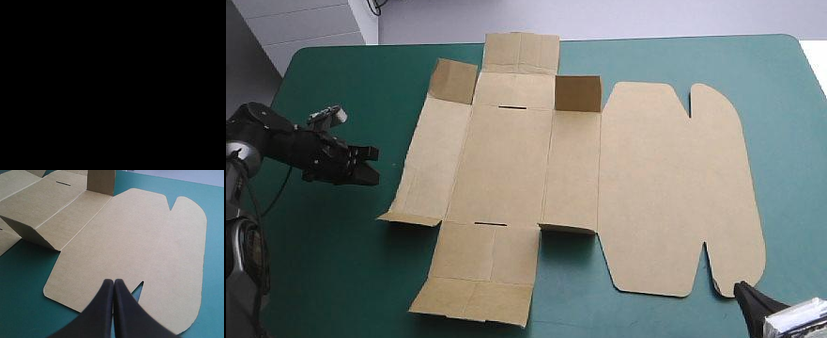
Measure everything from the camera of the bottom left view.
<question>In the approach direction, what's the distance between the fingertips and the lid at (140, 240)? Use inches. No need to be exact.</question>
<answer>11 in</answer>
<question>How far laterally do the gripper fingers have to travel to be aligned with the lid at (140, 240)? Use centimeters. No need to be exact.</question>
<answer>right 6 cm</answer>
